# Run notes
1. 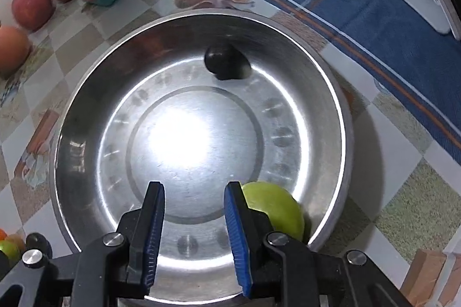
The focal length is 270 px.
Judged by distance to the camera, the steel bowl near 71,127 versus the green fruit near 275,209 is farther.
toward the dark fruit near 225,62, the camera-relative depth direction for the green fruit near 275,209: farther
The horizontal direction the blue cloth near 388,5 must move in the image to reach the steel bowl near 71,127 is left.
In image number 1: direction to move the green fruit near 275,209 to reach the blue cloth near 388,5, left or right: right
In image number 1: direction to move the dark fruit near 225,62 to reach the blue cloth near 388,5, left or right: right
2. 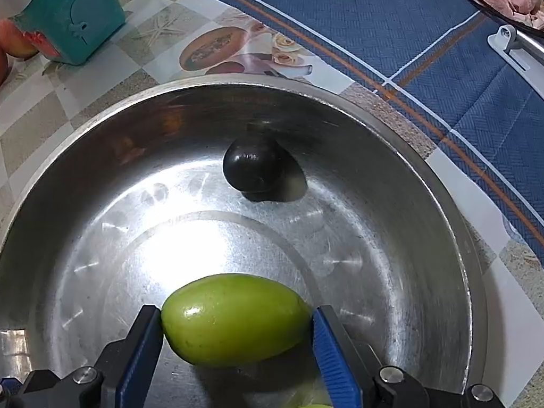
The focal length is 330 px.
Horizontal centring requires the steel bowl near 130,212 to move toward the right.
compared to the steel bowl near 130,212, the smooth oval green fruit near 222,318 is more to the right in this shot.
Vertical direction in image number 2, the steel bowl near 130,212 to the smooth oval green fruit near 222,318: down.
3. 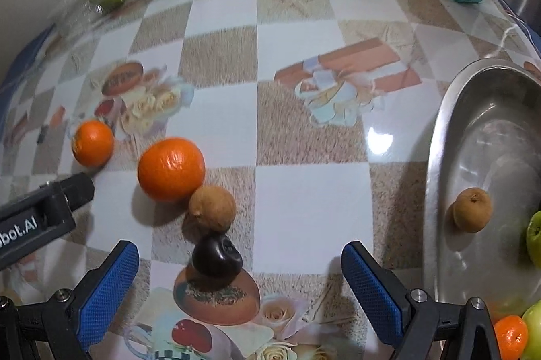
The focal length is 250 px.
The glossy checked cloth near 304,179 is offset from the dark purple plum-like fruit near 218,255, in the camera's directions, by 4.7 cm right, 3.7 cm up and 1.9 cm forward.
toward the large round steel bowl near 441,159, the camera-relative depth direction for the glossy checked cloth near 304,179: closer
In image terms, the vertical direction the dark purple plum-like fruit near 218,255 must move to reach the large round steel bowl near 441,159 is up.
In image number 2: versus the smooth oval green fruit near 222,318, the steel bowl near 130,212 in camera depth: farther
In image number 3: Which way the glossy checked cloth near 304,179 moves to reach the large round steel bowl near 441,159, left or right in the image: right.
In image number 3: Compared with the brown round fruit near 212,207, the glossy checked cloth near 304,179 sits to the right in the photo.
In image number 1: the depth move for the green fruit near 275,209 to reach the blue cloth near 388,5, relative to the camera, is farther
